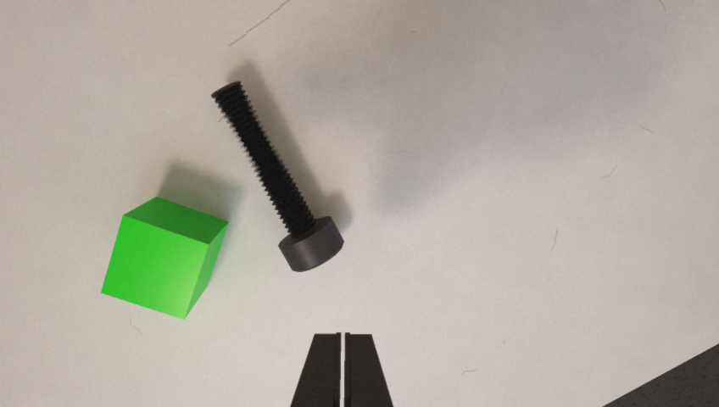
From the lens, pixel (644, 82) is about 18.4 centimeters away.
The camera is separated from the cube at (164, 256) by 16.2 centimeters.
The distance between the camera and the bolt at (303, 229) comes out to 17.6 centimeters.
